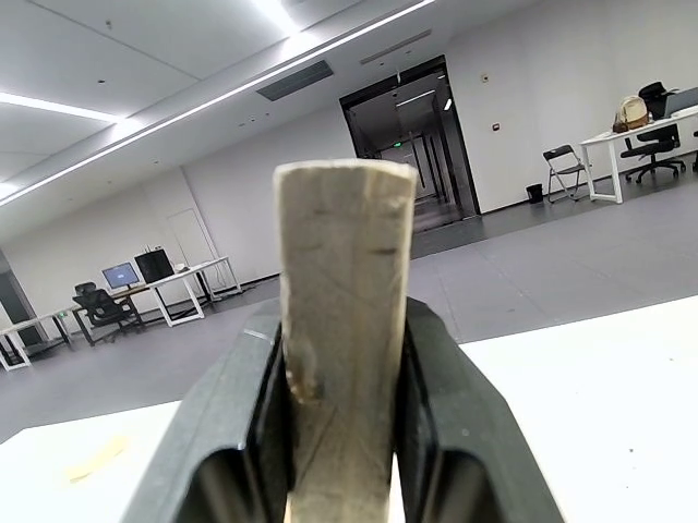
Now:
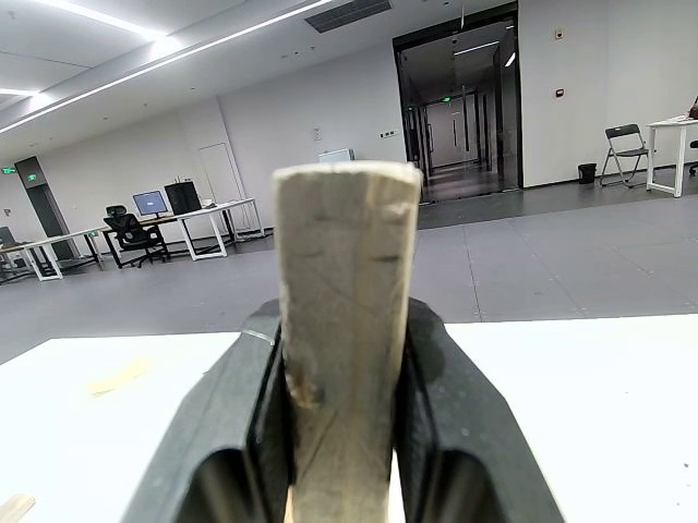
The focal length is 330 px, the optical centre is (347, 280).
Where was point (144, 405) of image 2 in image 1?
[125, 482]
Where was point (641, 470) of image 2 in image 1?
[591, 457]
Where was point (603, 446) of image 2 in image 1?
[556, 441]
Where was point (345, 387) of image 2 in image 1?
moved
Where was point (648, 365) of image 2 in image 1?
[589, 361]
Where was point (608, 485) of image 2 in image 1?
[563, 476]
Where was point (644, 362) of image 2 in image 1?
[585, 358]
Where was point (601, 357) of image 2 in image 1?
[548, 360]
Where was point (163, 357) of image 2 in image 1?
[141, 430]
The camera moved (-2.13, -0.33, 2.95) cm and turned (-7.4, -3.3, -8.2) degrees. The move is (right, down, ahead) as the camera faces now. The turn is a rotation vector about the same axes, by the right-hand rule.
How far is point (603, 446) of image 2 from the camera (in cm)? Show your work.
Match in image 1: (556, 441)
Lens distortion: small
Without the rotation = (556, 441) rotated by (7.4, 3.3, 8.2) degrees = (548, 424)
Parallax in x = 548 - 603 = -55 px
Pixels from centre = 548 - 347 = 201 px
Depth = (focal length · move right - pixels from centre · move ahead) / parallax = (330 · (-2.13) - 201 · 2.95) / (-55) = (-702.9 - 592.95) / (-55) = -1295.85 / (-55) = 23.6 cm
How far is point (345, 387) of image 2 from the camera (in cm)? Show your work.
Match in image 1: it moved, so can't triangulate
Depth by eye ≈ 6.5 cm
